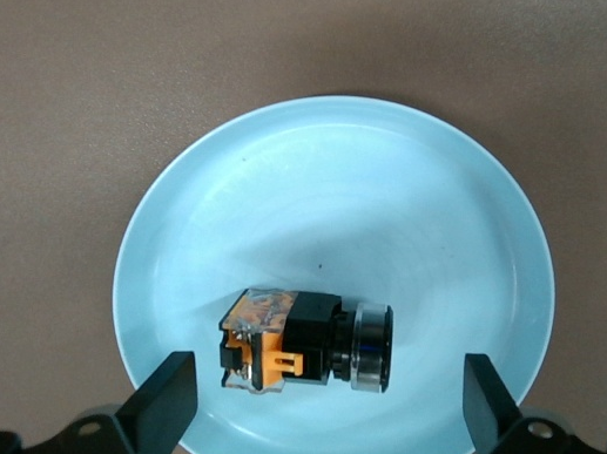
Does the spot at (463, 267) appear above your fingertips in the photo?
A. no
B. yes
B

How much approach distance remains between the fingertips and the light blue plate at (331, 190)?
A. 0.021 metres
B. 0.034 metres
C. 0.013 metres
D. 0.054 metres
B

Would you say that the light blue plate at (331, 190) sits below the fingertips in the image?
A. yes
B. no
B

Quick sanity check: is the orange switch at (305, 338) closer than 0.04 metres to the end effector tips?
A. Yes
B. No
A

